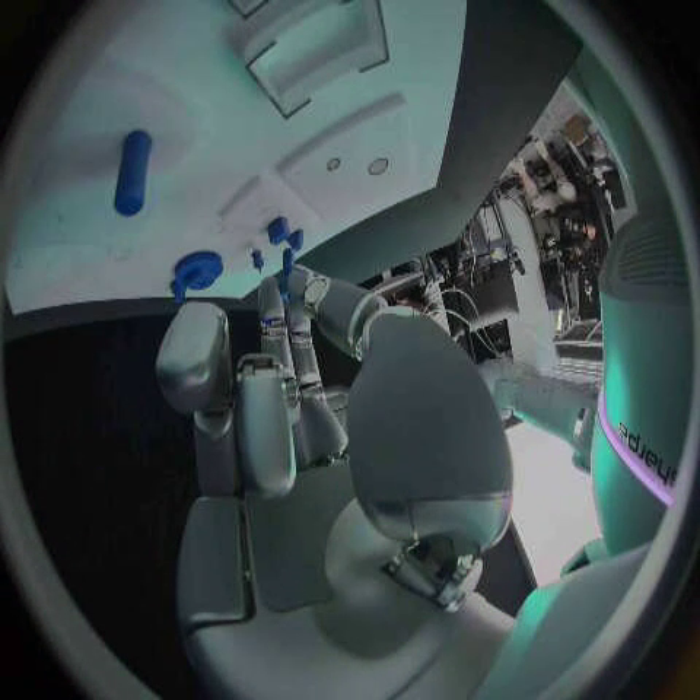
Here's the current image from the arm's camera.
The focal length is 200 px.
1. Let me know the depth of point (430, 199). Report lengths in cm.
27.3 centimetres
2. Measured from the camera, is point (502, 301) farther than point (331, 241)?
yep
3. How far back from the lens is point (251, 175)? Report lengths in cm.
12.6 centimetres
4. Which is further off, point (355, 234) or point (457, 158)?
point (355, 234)
5. In this photo, does point (260, 264) lie less than 37 centimetres from the point the shot was taken from?
yep
6. How far apart are point (430, 199) and point (260, 264) in real space, point to point? Report lengths in cm.
28.0 centimetres
